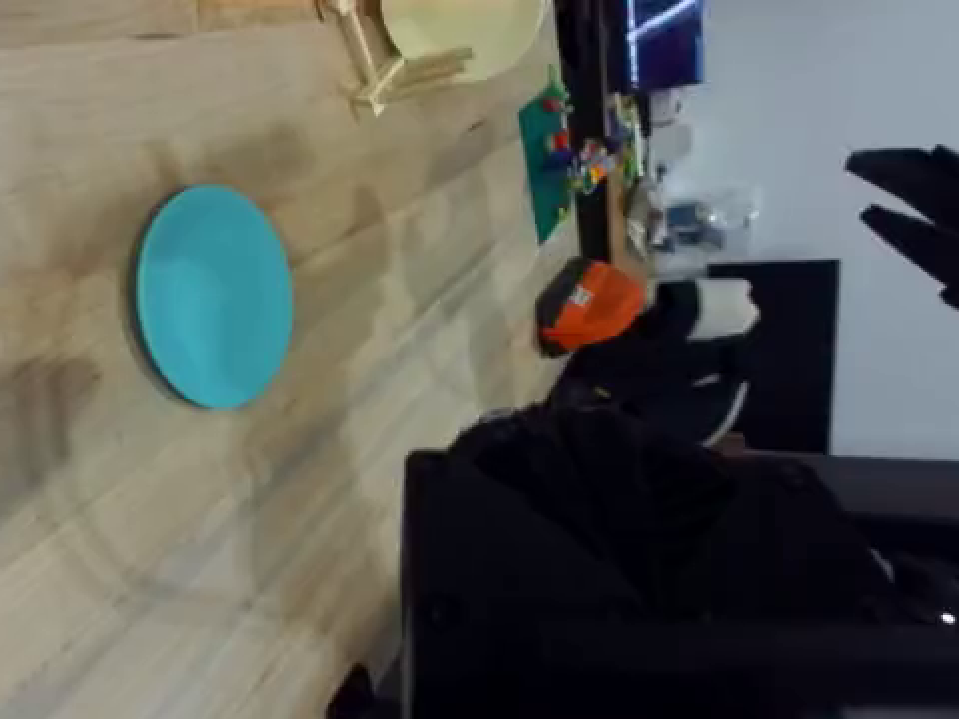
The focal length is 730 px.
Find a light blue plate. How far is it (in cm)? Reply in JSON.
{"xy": [212, 272], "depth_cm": 37.4}
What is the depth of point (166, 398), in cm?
35.2
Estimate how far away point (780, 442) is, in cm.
232.7
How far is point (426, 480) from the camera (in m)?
0.15
